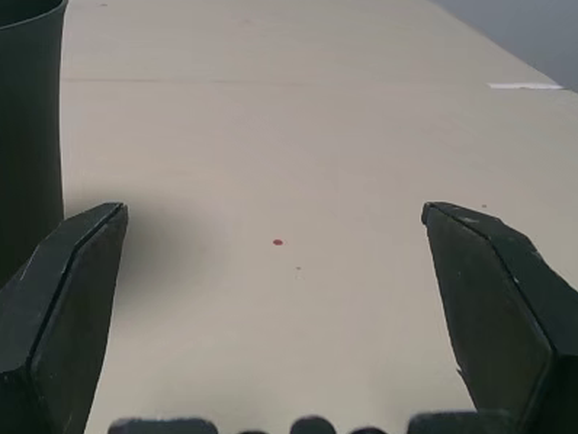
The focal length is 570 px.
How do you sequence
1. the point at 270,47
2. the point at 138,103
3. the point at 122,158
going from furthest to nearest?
the point at 270,47, the point at 138,103, the point at 122,158

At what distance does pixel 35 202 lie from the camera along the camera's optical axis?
0.562 ft

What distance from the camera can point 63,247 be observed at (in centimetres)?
9.7

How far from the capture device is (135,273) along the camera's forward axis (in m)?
0.235

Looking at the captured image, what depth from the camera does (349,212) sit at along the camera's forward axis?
292 millimetres

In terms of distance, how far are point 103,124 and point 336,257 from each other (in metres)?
0.185

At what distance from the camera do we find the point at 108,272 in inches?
4.28

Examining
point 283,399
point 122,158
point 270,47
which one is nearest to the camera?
point 283,399

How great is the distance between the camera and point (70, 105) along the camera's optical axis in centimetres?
37.5

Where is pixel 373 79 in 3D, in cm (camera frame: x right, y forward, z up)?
(6.7, 46.9, 11.2)

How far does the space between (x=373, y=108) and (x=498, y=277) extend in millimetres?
330

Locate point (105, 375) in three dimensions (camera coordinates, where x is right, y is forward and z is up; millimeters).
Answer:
(-62, 190, -53)

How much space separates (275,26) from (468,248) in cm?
52.6

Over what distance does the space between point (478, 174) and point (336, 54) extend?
229mm

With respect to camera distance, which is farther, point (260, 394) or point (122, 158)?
point (122, 158)

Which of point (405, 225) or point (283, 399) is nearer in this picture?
point (283, 399)

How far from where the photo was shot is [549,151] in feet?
1.245

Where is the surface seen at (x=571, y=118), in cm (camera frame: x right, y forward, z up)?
(20.1, 43.6, 7.2)

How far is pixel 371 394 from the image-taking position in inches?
7.78

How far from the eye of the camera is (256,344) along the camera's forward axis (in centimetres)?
21.0

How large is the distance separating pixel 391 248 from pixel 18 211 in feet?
0.543

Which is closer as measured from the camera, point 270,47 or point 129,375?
point 129,375
